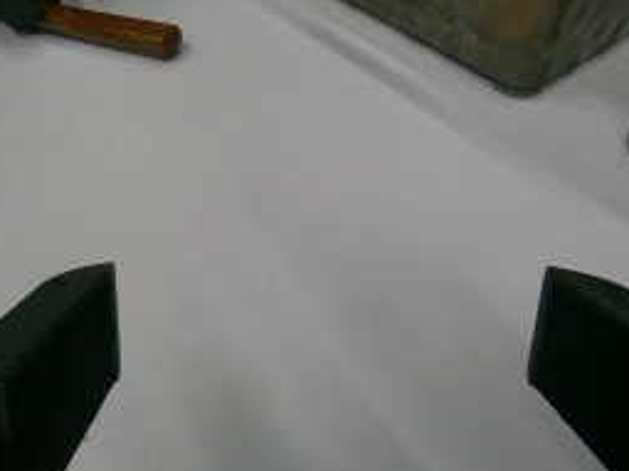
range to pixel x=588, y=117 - 21.5 centimeters
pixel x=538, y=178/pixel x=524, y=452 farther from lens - pixel x=538, y=178
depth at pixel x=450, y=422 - 13.8 centimeters
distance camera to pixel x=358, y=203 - 18.8 centimeters
